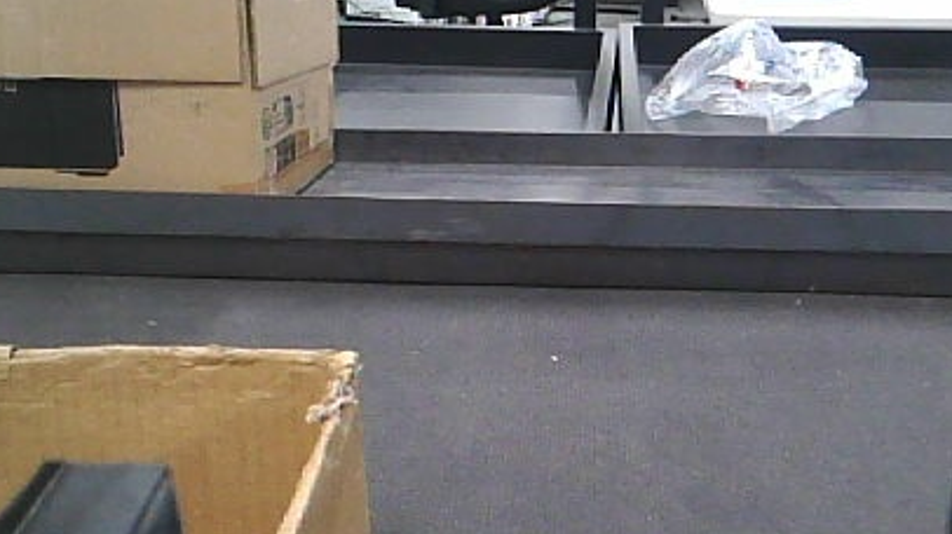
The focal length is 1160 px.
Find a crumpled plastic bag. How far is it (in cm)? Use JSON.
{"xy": [751, 73], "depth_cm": 160.4}
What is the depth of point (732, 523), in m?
0.672
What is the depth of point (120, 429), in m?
0.477
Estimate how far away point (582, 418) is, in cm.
77.3
